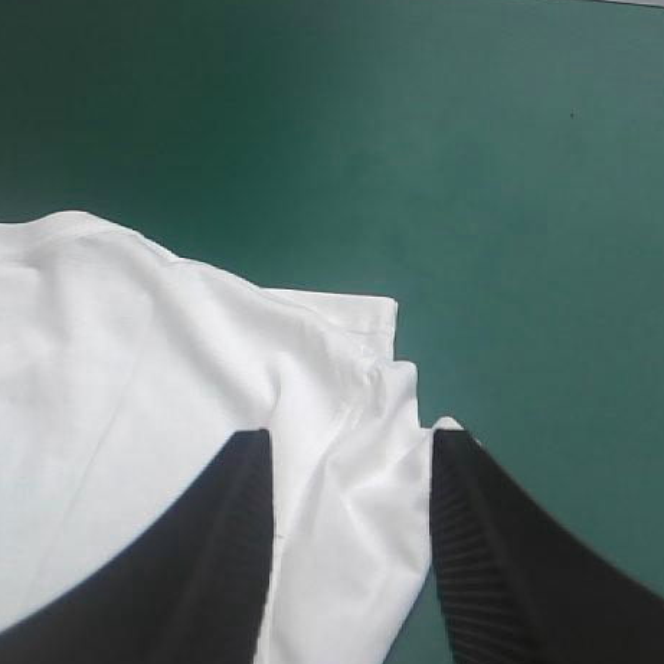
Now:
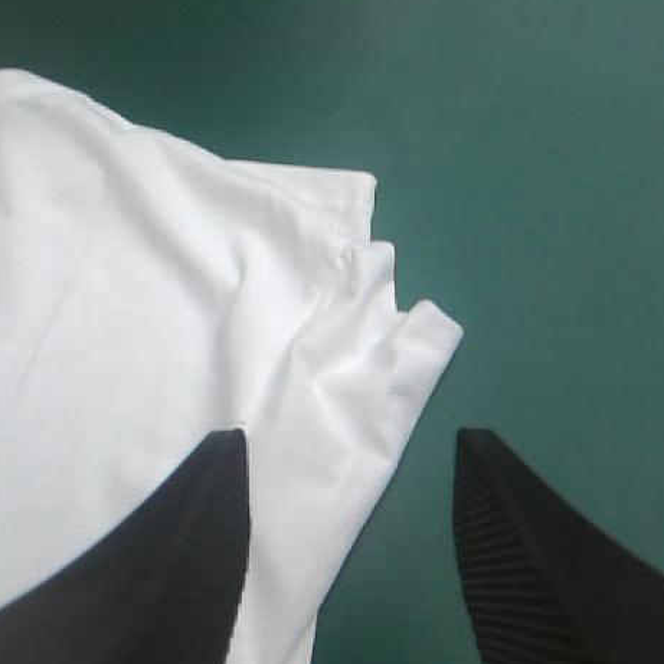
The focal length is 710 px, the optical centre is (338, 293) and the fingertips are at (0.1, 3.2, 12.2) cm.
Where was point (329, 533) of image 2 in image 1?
[362, 647]
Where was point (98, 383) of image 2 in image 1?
[146, 499]
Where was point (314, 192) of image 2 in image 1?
[341, 316]
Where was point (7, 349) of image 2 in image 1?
[63, 467]
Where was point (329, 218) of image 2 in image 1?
[355, 339]
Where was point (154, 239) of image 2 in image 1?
[198, 362]
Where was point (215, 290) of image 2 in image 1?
[252, 408]
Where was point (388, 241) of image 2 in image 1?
[410, 361]
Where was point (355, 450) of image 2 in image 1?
[384, 563]
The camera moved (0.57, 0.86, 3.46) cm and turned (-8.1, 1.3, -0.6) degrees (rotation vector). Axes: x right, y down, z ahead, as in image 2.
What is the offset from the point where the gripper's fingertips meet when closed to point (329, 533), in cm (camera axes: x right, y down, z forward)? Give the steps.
In image 1: (362, 647)
Lens distortion: small
Without the rotation = (362, 647) rotated by (8.1, -1.3, 0.6) degrees = (342, 529)
Parallax in x = 342 - 329 = 13 px
Pixels from centre = 342 - 338 = 4 px
Depth = (focal length × move right - pixels from centre × move ahead) / parallax = (710 × 0.57 - 4 × 3.46) / 13 = (404.7 - 13.84) / 13 = 390.86 / 13 = 30.1 cm
Right of the camera = (x - centre x) × depth / focal length = (329 - 338) × 30.1 / 710 = -0.4 cm
Down from the camera = (y - centre y) × depth / focal length = (533 - 293) × 30.1 / 710 = 10.2 cm
Offset = (right, down, depth) - fingertips = (-0.4, 10.2, 30.1) - (0.1, 3.2, 12.2) = (-0.5, 7.0, 17.9) cm
If I closed now, would that point be between the fingertips? no
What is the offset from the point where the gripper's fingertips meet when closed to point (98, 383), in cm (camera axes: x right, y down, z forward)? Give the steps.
In image 1: (146, 499)
Lens distortion: small
Without the rotation = (146, 499) rotated by (8.1, -1.3, 0.6) degrees = (133, 393)
Parallax in x = 133 - 98 = 35 px
Pixels from centre = 133 - 338 = -205 px
Depth = (focal length × move right - pixels from centre × move ahead) / parallax = (710 × 0.57 - (-205) × 3.46) / 35 = (404.7 - (-709.3)) / 35 = 1114 / 35 = 31.8 cm
Right of the camera = (x - centre x) × depth / focal length = (98 - 338) × 31.8 / 710 = -10.7 cm
Down from the camera = (y - centre y) × depth / focal length = (383 - 293) × 31.8 / 710 = 4.0 cm
Offset = (right, down, depth) - fingertips = (-10.7, 4.0, 31.8) - (0.1, 3.2, 12.2) = (-10.8, 0.8, 19.6) cm
If I closed now, would that point be between the fingertips? no
